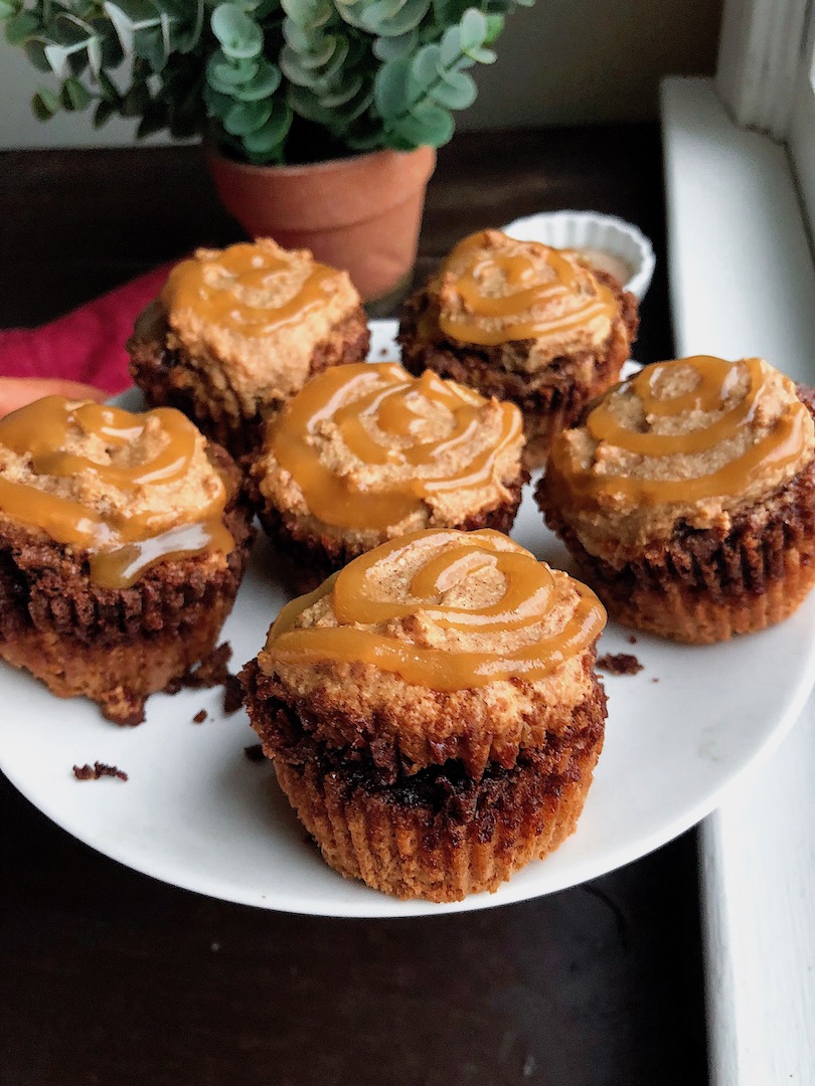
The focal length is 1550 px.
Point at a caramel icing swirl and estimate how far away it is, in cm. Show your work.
Location: (443, 613)
Edge pixels: (273, 626), (602, 607)
Apparent span = sqrt((602 - 273)**2 + (626 - 607)**2) = 330 px
True span ~ 6.8 cm
Depth = focal length * true span / apparent span = 1550 * 6.8 / 330 = 31.9 cm
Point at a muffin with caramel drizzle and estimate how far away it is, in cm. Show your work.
Location: (434, 711)
Edge pixels: (371, 884), (496, 532)
Apparent span = sqrt((496 - 371)**2 + (884 - 532)**2) = 374 px
True span ~ 7.6 cm
Depth = focal length * true span / apparent span = 1550 * 7.6 / 374 = 31.5 cm
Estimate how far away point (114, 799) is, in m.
0.34
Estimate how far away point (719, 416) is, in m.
0.36
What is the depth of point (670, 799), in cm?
33.4
